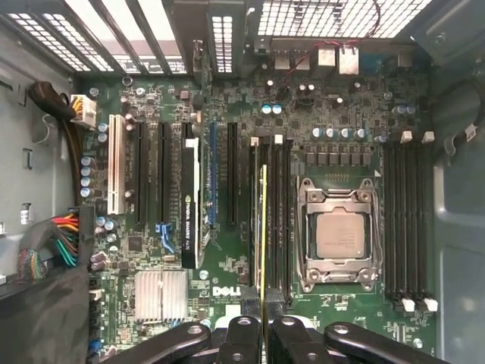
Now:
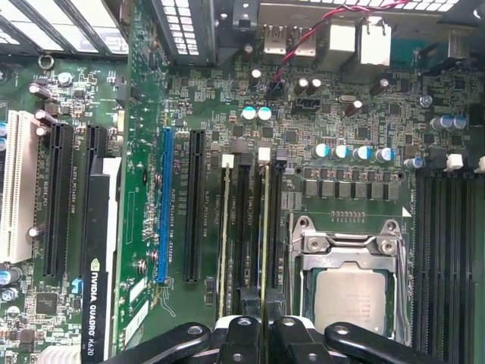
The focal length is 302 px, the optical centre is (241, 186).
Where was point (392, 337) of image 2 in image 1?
[370, 258]
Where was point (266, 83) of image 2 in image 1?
[276, 88]
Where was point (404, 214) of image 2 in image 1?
[376, 175]
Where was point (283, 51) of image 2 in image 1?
[288, 67]
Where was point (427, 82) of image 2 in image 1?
[388, 82]
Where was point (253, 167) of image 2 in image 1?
[270, 146]
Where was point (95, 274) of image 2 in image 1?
[188, 204]
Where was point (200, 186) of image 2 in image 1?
[236, 160]
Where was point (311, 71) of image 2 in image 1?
[307, 79]
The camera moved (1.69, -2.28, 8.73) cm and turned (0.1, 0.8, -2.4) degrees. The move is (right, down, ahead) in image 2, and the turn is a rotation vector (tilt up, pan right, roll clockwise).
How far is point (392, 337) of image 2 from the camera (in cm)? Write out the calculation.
In image 1: (370, 258)
Lens distortion: small
Corrected for the turn = (370, 258) rotated by (-0.1, -0.8, 2.4) degrees = (362, 263)
Disparity in y = 263 - 337 = -74 px
Pixels from centre = 263 - 186 = 77 px
Depth = (focal length * move down - pixels from centre * move ahead) / disparity = (302 * (-2.28) - 77 * 8.73) / (-74) = (-688.56 - 672.21) / (-74) = -1360.77 / (-74) = 18.4 cm
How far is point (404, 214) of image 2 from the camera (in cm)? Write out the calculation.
In image 1: (376, 175)
Lens distortion: small
Corrected for the turn = (376, 175) rotated by (-0.1, -0.8, 2.4) degrees = (371, 181)
Disparity in x = 371 - 404 = -33 px
Pixels from centre = 371 - 241 = 130 px
Depth = (focal length * move right - pixels from centre * move ahead) / disparity = (302 * 1.69 - 130 * 8.73) / (-33) = (510.38 - 1134.9) / (-33) = -624.52 / (-33) = 18.9 cm
